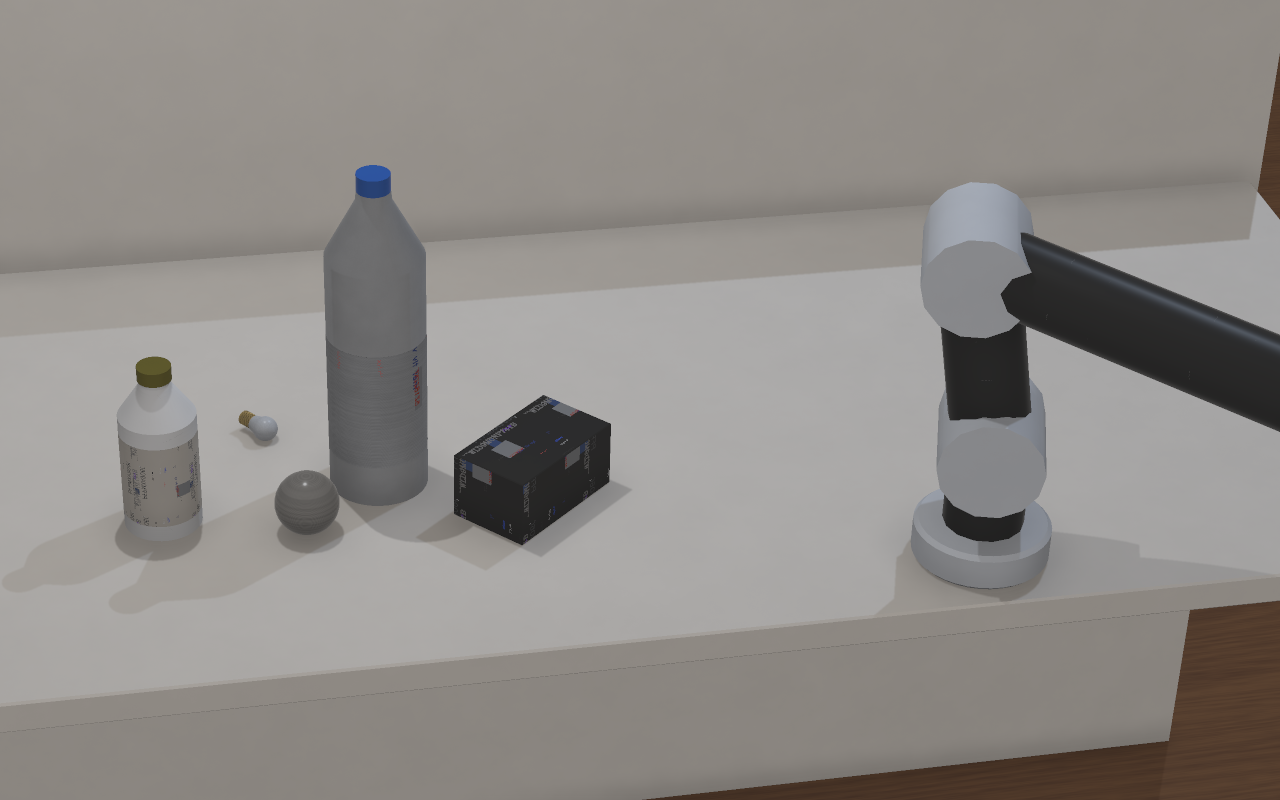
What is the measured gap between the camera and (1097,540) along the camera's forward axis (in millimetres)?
2617

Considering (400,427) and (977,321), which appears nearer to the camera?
(977,321)

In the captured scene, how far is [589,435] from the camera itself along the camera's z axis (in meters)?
2.618

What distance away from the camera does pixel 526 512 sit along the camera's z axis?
2.569m

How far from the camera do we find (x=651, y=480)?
267.6 centimetres

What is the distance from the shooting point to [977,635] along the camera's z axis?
3.467m

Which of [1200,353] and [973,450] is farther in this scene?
[973,450]

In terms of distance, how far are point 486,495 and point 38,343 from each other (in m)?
0.533

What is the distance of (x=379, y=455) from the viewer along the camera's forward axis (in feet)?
8.529

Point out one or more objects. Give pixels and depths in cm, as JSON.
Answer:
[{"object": "bulb", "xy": [259, 425], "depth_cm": 269.8}]

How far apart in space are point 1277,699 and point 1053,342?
3.231 feet

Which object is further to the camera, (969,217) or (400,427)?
(400,427)

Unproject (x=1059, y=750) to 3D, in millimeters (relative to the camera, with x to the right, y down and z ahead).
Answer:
(510, 426, 3591)

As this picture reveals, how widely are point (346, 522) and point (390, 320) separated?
19.7 centimetres

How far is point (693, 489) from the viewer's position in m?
2.666

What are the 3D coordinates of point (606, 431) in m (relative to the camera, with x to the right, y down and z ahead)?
(-0.030, 0.028, 2.635)

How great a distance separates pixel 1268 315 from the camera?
295.9 cm

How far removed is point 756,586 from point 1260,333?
19.44 inches
